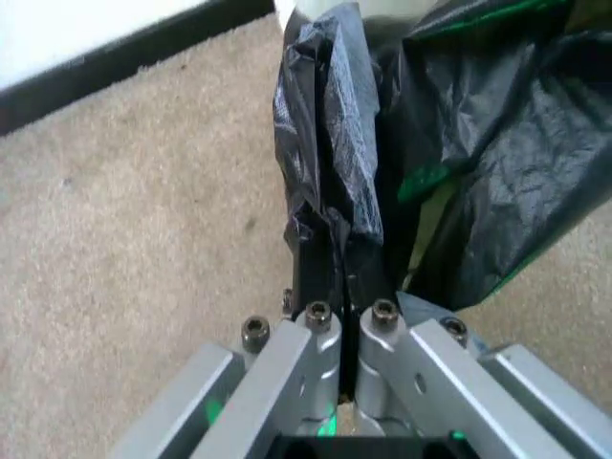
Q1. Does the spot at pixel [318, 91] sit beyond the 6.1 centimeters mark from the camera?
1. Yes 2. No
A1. 1

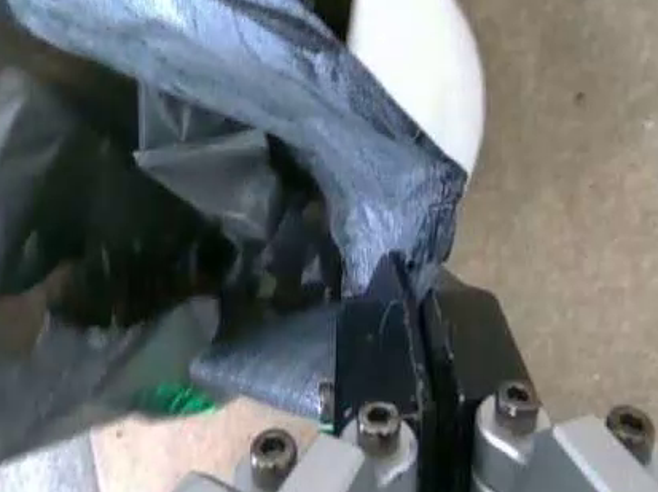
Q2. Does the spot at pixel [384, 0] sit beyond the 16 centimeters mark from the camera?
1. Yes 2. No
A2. 1

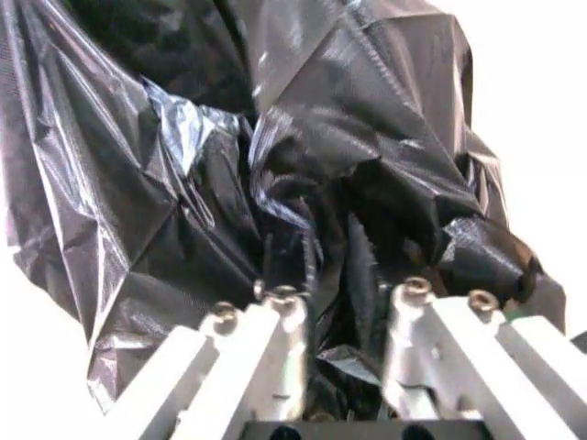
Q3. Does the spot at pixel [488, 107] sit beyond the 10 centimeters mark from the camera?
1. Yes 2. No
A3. 1

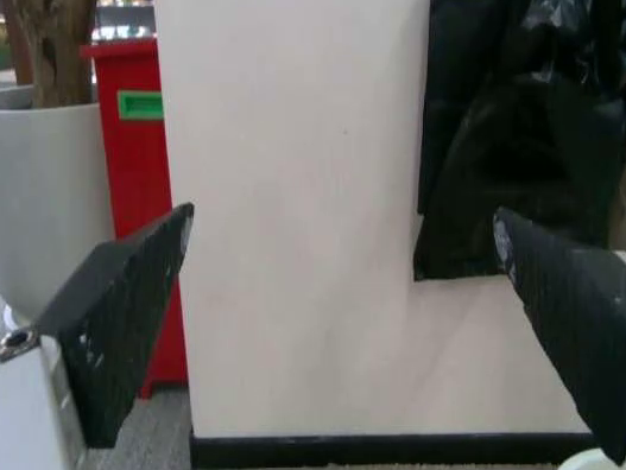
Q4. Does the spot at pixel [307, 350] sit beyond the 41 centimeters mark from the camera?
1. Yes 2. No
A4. 1

